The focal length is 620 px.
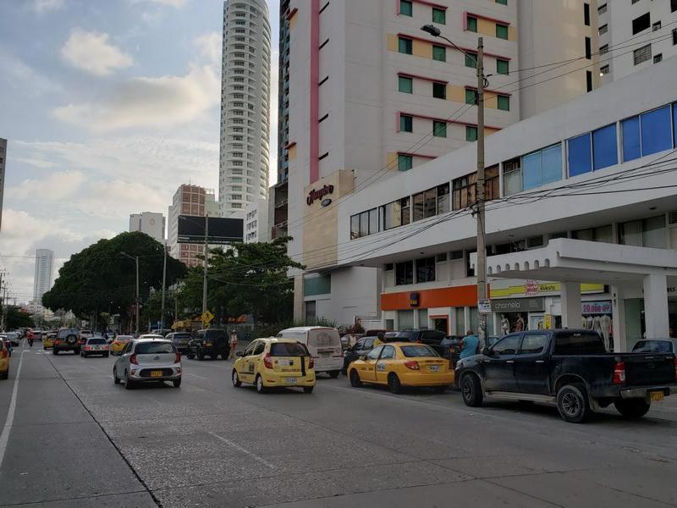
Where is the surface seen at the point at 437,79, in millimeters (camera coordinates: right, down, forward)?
(8369, -14708, 51875)

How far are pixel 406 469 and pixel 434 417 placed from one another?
203 inches

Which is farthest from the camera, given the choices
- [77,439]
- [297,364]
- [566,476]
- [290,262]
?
[290,262]

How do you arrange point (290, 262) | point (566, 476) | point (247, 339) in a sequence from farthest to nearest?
point (247, 339) → point (290, 262) → point (566, 476)

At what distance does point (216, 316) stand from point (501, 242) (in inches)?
1207

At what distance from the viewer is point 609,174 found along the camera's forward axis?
23.5 metres

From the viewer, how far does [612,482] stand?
23.5 feet

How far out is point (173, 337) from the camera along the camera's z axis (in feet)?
132

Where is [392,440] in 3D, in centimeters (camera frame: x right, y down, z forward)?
(84, 293, 966)

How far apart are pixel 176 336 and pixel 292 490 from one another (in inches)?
1395

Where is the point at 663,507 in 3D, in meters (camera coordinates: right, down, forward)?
(3.22, 2.52, 6.12)

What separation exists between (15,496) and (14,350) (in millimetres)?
52409

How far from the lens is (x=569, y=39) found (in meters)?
55.7

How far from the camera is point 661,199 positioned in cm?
2162

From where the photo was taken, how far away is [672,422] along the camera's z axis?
12.2 metres

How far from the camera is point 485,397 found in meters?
14.5

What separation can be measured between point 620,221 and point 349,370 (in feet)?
45.7

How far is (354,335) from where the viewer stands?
3184 cm

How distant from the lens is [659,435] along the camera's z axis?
35.2 feet

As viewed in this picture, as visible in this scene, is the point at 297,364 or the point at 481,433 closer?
the point at 481,433

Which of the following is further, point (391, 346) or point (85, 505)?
point (391, 346)

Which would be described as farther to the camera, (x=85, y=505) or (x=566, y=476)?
(x=566, y=476)

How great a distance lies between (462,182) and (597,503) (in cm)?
2814
